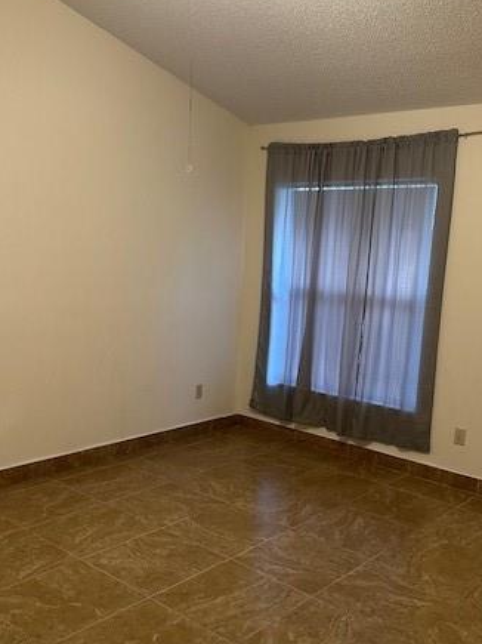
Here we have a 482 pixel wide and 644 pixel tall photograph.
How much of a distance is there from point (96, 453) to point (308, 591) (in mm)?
1951

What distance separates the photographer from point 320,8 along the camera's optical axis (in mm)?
3016

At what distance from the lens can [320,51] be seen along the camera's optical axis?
340 centimetres

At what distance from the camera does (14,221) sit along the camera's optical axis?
3.41 meters

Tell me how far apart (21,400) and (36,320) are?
0.47 meters

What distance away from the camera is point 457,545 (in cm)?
292

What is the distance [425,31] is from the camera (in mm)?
2995

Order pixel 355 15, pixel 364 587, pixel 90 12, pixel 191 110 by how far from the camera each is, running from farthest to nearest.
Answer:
pixel 191 110, pixel 90 12, pixel 355 15, pixel 364 587

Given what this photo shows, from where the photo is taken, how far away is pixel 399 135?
3921 millimetres

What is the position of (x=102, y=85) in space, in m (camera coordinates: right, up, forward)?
(-0.83, 1.43, 3.76)

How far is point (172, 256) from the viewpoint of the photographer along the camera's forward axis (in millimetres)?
4295

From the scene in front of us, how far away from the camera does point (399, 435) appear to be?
393cm

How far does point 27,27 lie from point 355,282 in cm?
244

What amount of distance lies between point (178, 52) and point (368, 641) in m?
3.42

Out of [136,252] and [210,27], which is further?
[136,252]

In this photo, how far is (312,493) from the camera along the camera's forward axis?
11.7 ft

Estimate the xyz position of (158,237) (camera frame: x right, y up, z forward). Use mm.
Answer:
(-560, 576, 4186)

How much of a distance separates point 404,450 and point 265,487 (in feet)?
3.40

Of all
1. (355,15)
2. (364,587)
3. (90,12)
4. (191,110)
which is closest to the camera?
(364,587)

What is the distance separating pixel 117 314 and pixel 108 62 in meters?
1.54

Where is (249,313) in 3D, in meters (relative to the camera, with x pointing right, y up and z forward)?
(0.07, 0.07, 4.86)

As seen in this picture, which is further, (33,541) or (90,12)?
(90,12)

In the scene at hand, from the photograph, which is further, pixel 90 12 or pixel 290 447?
pixel 290 447
